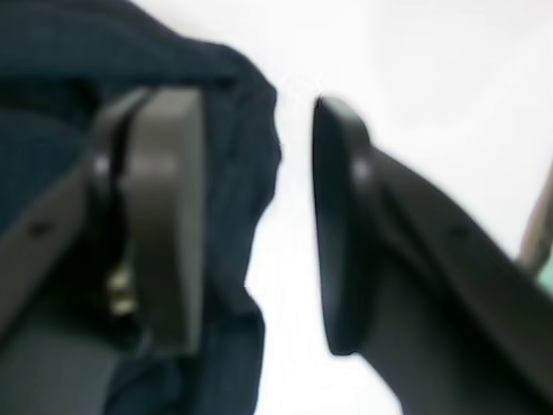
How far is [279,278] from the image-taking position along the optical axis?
8.90 inches

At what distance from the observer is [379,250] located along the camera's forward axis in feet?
0.284

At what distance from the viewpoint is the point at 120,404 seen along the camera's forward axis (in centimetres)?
19.6

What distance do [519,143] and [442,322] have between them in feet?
0.798

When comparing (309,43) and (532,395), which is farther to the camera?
(309,43)

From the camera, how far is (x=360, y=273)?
0.091 metres

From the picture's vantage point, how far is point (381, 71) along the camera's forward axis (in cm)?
23.7

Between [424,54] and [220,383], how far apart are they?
0.491ft

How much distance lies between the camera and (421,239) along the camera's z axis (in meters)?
0.080

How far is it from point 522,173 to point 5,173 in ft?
0.763

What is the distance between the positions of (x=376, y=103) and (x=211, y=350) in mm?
111

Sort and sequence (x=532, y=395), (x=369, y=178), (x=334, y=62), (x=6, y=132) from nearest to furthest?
(x=532, y=395), (x=369, y=178), (x=6, y=132), (x=334, y=62)

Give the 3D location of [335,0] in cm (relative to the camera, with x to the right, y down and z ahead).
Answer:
(2.1, -7.4, 22.0)

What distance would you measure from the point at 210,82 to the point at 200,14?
2.2cm

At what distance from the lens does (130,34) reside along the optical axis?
0.578 ft

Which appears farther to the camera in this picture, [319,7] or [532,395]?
[319,7]

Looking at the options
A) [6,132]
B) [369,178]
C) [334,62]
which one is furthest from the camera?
[334,62]

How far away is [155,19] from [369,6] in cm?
8.7

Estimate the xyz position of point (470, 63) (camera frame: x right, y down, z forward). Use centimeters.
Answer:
(8.3, -6.2, 26.6)

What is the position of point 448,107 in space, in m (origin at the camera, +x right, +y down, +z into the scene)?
(0.072, -0.042, 0.261)

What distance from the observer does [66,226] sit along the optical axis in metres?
0.083

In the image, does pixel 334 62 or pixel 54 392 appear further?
pixel 334 62

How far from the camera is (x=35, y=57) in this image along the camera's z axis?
0.161m
